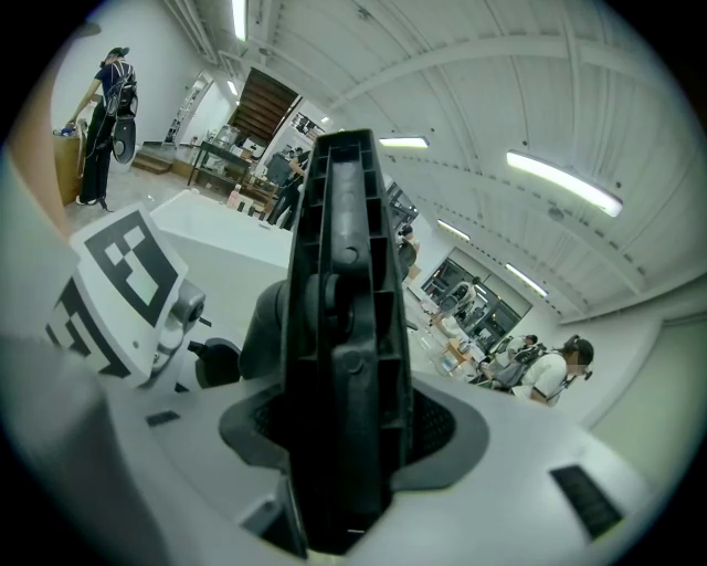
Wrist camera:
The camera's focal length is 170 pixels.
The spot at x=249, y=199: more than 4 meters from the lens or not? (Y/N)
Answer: N
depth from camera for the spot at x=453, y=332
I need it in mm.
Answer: approximately 4602 millimeters
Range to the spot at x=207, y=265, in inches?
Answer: approximately 28.3 inches
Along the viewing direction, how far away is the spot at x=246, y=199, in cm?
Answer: approximately 273.7 centimeters
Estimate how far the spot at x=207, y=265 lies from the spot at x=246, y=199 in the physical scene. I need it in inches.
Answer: approximately 113.8 inches
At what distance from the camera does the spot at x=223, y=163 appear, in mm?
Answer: approximately 2361 millimeters
